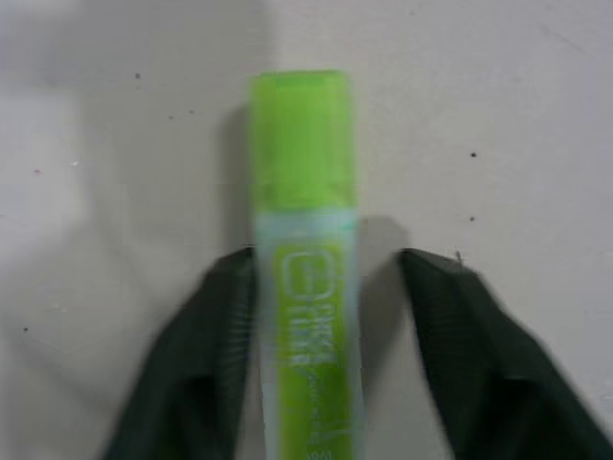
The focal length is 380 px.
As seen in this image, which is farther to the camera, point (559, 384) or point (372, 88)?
point (372, 88)

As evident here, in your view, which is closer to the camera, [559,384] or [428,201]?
[559,384]

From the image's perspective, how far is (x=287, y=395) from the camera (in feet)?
0.293

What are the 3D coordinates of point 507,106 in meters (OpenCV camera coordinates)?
(0.053, -0.033, 0.098)

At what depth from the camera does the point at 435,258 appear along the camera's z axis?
0.094m

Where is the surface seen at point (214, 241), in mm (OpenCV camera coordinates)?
(-23, 2, 95)

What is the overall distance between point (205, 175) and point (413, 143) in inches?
2.11

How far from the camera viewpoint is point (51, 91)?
0.099 meters

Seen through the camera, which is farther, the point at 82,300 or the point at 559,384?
the point at 82,300

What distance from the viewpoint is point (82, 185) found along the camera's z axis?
0.326 ft

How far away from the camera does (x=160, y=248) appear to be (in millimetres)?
98

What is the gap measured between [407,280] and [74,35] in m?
0.107

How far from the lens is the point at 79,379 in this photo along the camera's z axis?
3.97 inches

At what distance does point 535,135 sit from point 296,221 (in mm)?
67

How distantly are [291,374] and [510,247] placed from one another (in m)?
0.065

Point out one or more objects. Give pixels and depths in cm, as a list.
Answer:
- marker (302,192): 8.7 cm

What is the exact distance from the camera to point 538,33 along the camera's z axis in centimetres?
9.7

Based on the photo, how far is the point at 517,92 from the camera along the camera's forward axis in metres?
0.097
